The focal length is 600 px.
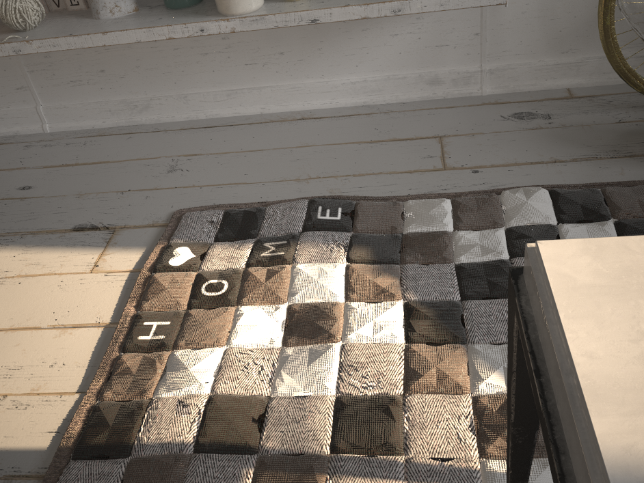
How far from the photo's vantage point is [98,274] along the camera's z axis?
4.40 feet

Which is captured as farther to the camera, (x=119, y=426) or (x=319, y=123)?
(x=319, y=123)

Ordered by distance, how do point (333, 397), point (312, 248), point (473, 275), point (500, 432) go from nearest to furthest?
point (500, 432) < point (333, 397) < point (473, 275) < point (312, 248)

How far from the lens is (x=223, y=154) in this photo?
66.0 inches

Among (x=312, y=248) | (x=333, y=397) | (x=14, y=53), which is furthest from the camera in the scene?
(x=14, y=53)

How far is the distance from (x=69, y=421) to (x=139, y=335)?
0.60 feet

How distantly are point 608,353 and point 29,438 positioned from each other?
3.16ft

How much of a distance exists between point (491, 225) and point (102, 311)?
0.82 m

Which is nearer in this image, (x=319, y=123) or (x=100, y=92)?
(x=319, y=123)

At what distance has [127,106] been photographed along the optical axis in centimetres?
187

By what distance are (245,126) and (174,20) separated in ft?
1.42

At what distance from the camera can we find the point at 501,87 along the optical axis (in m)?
1.71

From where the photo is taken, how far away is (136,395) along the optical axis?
3.43ft

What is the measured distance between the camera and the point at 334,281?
1184 millimetres

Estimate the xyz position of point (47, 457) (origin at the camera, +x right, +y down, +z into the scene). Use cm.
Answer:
(-44, 35, 100)

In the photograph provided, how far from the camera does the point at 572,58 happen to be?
1660mm

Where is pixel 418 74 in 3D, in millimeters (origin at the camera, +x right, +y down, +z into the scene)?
(278, -482, 1721)

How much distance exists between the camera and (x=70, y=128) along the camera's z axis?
1.93 metres

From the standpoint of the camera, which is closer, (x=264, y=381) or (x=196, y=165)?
(x=264, y=381)

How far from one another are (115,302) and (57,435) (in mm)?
306

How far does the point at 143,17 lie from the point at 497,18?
3.05 ft

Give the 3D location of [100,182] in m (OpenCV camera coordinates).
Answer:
(-0.61, -0.16, 1.65)

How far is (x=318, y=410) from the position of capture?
0.98m
